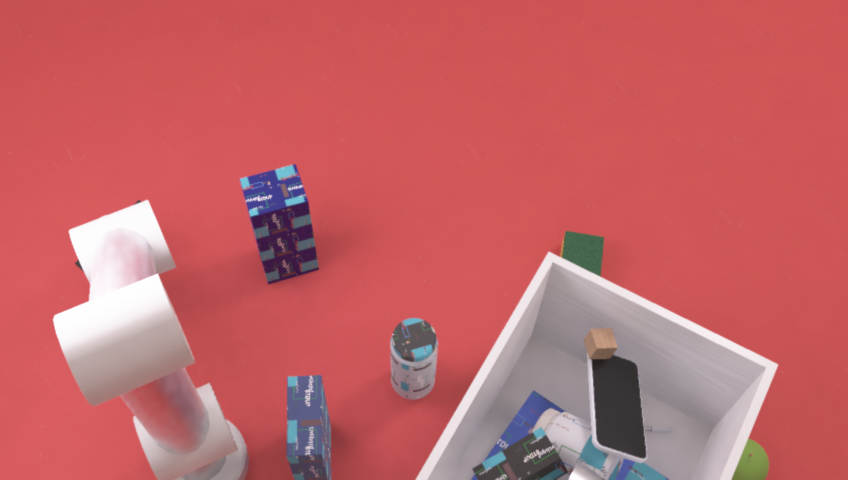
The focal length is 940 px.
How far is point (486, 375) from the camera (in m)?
1.090
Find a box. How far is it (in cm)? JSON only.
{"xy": [308, 428], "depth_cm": 110.1}
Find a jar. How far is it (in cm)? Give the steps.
Pixel: (413, 358)
Edges: (391, 358), (436, 358)
Span in pixels = 436 - 391 = 45 px
Actual span ~ 5.7 cm
Depth = focal length * actual span / span in pixels = 940 * 5.7 / 45 = 119.1 cm
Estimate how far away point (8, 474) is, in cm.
124.0
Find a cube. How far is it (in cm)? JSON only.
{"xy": [600, 343], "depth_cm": 116.2}
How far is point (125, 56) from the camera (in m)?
1.603
